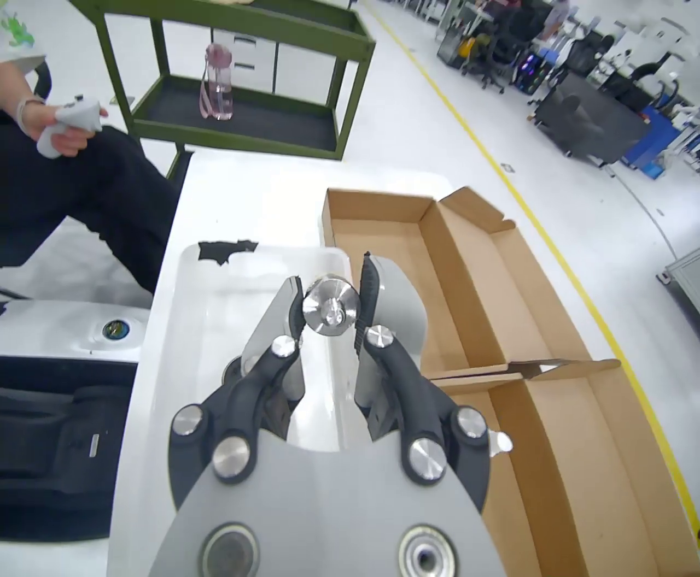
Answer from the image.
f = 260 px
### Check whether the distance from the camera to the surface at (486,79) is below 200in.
Yes.

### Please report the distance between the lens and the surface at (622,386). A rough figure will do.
39cm.

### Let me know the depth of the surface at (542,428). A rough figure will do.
30cm.

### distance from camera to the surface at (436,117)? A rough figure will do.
230cm.

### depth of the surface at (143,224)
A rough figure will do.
53cm.

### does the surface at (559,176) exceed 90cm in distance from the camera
Yes.

